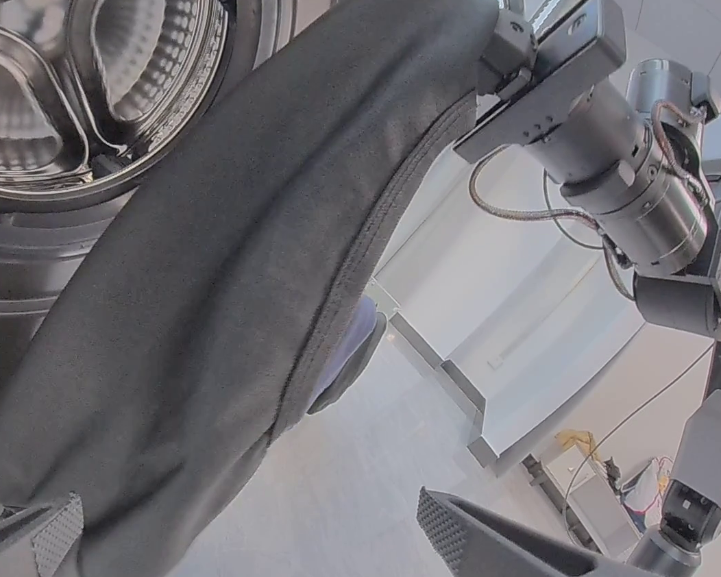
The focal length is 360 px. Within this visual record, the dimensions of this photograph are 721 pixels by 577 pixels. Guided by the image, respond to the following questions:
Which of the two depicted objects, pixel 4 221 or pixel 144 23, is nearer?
pixel 4 221

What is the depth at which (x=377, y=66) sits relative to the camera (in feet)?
0.47

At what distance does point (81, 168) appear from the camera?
432 millimetres

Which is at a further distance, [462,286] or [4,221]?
[462,286]

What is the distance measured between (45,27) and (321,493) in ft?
3.16

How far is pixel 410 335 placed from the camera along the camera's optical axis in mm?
2560

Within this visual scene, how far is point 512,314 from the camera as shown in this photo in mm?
2539

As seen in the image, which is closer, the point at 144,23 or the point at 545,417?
the point at 144,23

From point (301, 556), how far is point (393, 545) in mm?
323

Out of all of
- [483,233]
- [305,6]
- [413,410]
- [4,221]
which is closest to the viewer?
[4,221]

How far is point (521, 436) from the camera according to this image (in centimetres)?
171.2

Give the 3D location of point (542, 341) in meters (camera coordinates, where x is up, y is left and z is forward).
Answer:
(-0.346, -1.302, 2.506)

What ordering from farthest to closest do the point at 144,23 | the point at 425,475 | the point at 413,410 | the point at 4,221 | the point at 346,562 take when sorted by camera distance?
the point at 413,410 → the point at 425,475 → the point at 346,562 → the point at 144,23 → the point at 4,221

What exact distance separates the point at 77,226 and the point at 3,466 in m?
0.20

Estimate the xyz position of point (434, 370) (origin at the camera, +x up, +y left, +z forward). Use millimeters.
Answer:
(-564, -531, 2540)

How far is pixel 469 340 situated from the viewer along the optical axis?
8.616 ft

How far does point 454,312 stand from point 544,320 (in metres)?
0.67

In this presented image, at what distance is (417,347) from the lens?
2564 mm

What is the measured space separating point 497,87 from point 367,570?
0.82 m

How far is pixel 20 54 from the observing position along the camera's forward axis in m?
0.26

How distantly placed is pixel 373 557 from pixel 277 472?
0.30 m

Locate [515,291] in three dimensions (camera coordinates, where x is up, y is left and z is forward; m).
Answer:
(-0.010, -1.076, 2.508)

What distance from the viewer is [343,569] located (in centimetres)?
59.0
